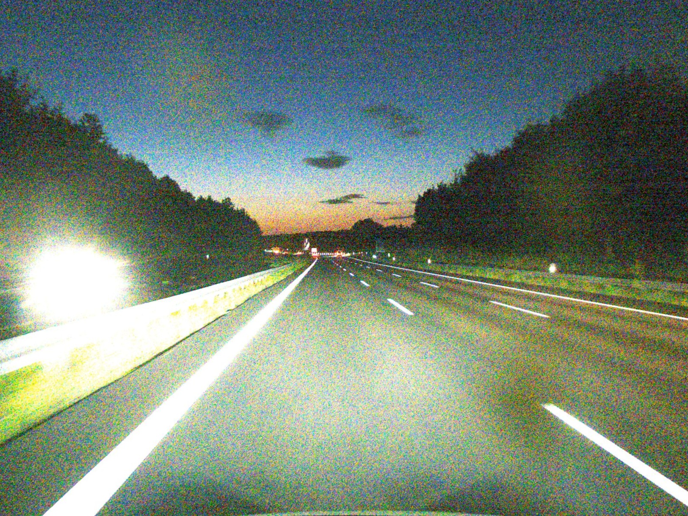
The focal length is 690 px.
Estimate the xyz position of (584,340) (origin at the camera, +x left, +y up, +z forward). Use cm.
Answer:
(-460, -151, 1332)

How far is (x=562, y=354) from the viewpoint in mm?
11295

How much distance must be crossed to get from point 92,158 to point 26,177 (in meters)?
23.0

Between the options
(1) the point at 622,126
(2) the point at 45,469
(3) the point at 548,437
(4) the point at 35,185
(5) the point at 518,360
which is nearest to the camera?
(2) the point at 45,469

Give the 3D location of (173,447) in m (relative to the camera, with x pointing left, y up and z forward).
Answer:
(1.37, -1.45, 5.57)

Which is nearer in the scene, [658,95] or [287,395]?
[287,395]

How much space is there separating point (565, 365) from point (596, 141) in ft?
133

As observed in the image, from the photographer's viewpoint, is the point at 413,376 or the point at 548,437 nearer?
the point at 548,437

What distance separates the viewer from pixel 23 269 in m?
59.0

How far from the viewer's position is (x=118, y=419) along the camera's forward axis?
6.47 m

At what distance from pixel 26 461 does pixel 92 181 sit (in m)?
77.3

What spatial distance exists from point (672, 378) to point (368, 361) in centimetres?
410

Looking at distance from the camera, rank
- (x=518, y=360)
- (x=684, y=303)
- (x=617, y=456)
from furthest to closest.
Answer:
1. (x=684, y=303)
2. (x=518, y=360)
3. (x=617, y=456)

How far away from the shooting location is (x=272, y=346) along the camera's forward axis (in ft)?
38.8

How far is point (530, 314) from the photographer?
63.4 ft

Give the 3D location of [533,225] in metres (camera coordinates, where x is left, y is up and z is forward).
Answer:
(-17.85, 2.95, 65.33)

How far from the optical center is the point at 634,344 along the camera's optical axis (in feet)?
42.4

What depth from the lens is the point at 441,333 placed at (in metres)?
14.0

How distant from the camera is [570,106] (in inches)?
1980

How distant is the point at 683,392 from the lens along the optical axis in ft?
27.1

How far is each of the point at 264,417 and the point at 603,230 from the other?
4806cm

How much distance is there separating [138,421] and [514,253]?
213ft
